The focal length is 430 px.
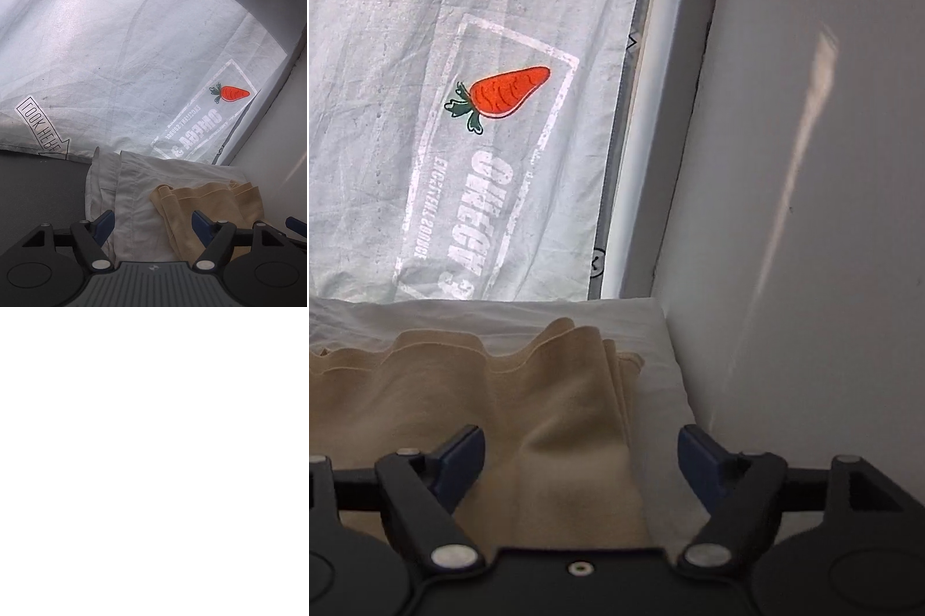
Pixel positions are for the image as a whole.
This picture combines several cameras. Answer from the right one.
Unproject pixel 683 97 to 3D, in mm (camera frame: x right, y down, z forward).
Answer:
(49, -148, 277)

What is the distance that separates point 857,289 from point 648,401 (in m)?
0.12

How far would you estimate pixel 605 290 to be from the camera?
353 millimetres

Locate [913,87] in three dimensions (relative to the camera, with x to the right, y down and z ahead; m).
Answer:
(0.098, -0.072, 0.103)

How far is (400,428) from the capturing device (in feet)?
0.46

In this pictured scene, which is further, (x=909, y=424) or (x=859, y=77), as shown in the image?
(x=859, y=77)

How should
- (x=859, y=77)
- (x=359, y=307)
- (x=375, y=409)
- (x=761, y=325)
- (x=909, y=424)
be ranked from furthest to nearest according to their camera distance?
(x=359, y=307)
(x=761, y=325)
(x=375, y=409)
(x=859, y=77)
(x=909, y=424)

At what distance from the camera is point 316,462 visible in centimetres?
7.4

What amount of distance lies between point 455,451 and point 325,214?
282 mm

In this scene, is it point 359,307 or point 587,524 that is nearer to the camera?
point 587,524

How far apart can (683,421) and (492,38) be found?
251 millimetres

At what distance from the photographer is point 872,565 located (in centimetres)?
4.8

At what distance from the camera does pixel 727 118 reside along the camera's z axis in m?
0.24

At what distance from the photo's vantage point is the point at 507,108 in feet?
0.82

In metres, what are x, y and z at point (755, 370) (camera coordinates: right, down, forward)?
(0.067, 0.030, 0.200)

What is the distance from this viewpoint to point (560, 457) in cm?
15.9

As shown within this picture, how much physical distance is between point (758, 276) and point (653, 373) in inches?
3.01

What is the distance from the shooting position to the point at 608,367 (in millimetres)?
195

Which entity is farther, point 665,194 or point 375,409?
point 665,194

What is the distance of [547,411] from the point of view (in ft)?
0.58

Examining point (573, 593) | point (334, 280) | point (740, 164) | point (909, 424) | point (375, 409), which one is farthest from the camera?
point (334, 280)

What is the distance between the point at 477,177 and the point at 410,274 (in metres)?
0.10

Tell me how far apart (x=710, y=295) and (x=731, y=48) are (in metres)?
0.15
